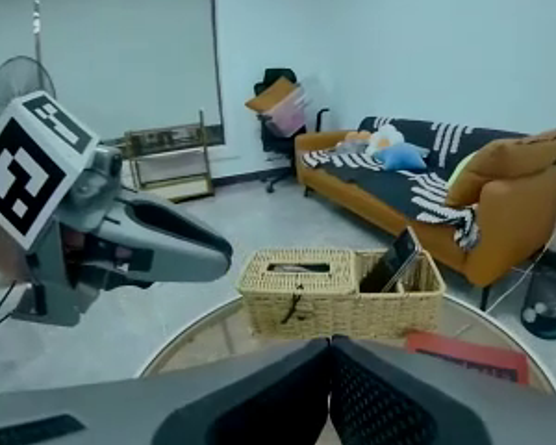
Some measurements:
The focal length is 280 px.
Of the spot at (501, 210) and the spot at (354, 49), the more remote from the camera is the spot at (354, 49).
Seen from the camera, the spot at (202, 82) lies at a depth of 263 cm.
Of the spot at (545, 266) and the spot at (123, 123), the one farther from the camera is the spot at (123, 123).
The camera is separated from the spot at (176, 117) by 269 cm.
